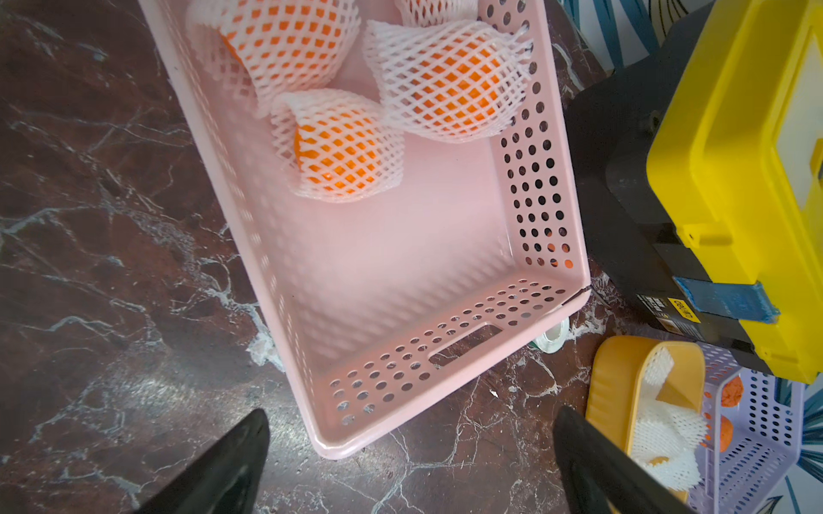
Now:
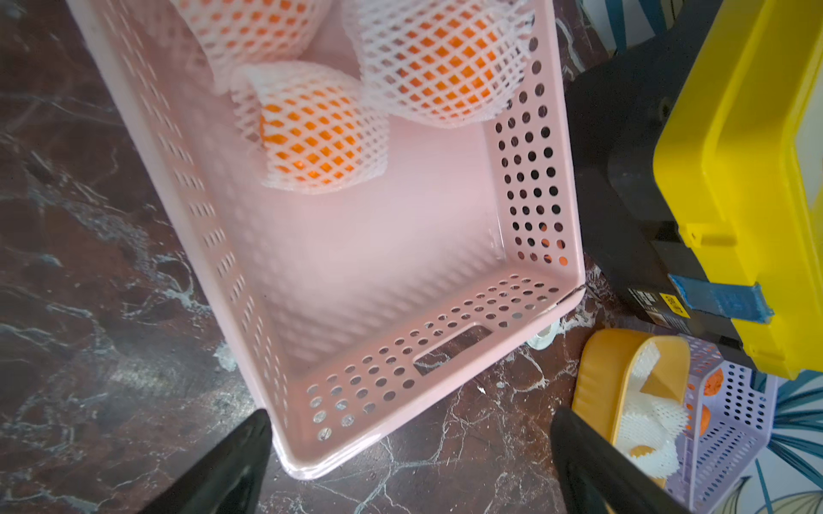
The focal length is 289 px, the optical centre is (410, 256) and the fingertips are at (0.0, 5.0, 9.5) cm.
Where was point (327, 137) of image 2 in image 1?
[351, 152]
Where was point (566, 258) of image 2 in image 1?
[571, 260]
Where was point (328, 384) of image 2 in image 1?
[349, 378]
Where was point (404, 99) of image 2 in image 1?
[418, 118]
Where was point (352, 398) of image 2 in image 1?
[372, 390]
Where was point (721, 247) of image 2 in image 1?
[718, 246]
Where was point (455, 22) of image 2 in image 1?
[462, 52]
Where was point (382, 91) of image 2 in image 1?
[399, 111]
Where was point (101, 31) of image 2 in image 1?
[180, 69]
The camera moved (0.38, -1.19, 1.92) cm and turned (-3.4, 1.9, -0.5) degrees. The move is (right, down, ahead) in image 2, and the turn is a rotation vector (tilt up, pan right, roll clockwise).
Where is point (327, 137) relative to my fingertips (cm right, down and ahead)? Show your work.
Match in image 1: (351, 152)
Lens distortion: small, but non-square pixels can throw off triangulation
Estimated depth ~ 17.2 cm
Right of the camera ~ -5.0 cm
Down from the camera ~ -6.7 cm
Offset = (right, down, depth) - fingertips = (-5.0, -6.7, 17.2) - (0.0, 5.0, 9.5) = (-5.0, -11.7, 7.7) cm
Between the fingers? no
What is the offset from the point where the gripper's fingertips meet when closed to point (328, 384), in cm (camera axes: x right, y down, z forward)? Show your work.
Match in image 1: (349, 378)
Lens distortion: small
With the camera's turn undone = (349, 378) rotated by (3.4, -1.9, 0.5) degrees = (339, 359)
Shift in y = 359 - 384 = -25 px
Pixels from centre = 359 - 256 = 103 px
Depth = (focal length * move down - pixels from centre * move ahead) / shift = (289 * (-1.19) - 103 * 1.92) / (-25) = (-343.91 - 197.76) / (-25) = -541.67 / (-25) = 21.7 cm
Right of the camera ~ -6.2 cm
Down from the camera ~ 9.0 cm
Offset = (right, down, depth) - fingertips = (-6.2, 9.0, 21.7) - (0.0, 5.0, 9.5) = (-6.2, 4.0, 12.2) cm
Between the fingers? no
